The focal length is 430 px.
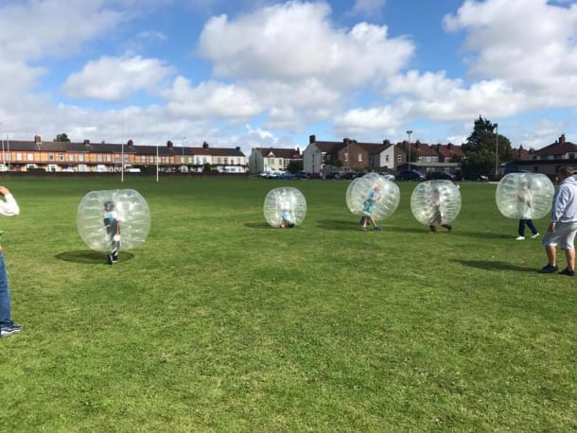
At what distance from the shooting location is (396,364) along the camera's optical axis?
457 centimetres

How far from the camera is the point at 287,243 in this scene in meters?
11.7

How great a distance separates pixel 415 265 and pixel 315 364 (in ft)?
17.0

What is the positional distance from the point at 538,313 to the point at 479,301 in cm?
82

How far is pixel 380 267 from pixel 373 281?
1205mm

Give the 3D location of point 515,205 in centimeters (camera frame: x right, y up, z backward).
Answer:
(642, 31, -1223)

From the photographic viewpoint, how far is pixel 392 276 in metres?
8.15

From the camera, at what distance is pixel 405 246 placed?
11.4 metres

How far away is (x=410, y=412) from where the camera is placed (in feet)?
12.2

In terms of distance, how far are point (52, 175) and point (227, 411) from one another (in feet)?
271

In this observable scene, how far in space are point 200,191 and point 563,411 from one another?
36.1m

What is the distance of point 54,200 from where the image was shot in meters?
25.7

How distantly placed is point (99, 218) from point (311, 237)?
6.00m

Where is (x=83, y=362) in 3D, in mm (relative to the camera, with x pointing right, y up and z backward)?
(-2168, -1547, -4574)

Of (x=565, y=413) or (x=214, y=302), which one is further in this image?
(x=214, y=302)

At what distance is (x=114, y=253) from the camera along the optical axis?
30.2 feet

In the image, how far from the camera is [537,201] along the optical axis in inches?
475

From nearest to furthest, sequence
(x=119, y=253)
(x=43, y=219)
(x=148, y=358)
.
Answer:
(x=148, y=358) → (x=119, y=253) → (x=43, y=219)

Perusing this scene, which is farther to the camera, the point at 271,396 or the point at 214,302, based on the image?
the point at 214,302

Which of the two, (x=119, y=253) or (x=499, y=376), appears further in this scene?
(x=119, y=253)

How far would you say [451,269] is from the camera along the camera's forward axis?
8.75 m

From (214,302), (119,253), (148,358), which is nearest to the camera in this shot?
(148,358)

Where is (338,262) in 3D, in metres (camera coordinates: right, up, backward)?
(1.08, -1.00, -9.44)
